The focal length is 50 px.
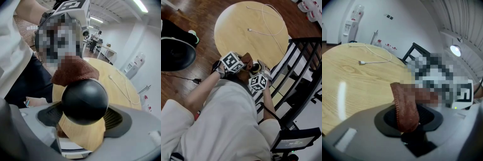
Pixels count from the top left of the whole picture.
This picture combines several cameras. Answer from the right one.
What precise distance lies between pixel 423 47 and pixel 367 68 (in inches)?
90.78

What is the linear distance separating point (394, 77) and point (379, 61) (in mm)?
124

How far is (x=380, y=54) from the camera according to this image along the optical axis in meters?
0.294

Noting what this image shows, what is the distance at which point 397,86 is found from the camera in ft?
0.346

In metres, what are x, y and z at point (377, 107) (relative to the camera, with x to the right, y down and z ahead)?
(-0.046, 0.050, 0.076)

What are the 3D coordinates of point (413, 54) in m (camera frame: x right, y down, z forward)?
(0.443, -1.146, 1.826)

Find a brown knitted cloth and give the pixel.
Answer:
(405, 108)

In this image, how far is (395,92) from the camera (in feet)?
0.322

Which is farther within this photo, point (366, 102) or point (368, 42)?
point (368, 42)

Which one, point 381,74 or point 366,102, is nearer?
point 366,102

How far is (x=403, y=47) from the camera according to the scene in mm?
1526

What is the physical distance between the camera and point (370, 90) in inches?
5.06

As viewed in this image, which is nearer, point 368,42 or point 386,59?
point 386,59

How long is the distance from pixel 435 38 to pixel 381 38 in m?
2.156

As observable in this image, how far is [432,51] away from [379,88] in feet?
9.280

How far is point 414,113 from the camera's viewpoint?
8.7 centimetres

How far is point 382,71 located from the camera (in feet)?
0.683

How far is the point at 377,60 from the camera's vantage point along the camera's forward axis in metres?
0.234
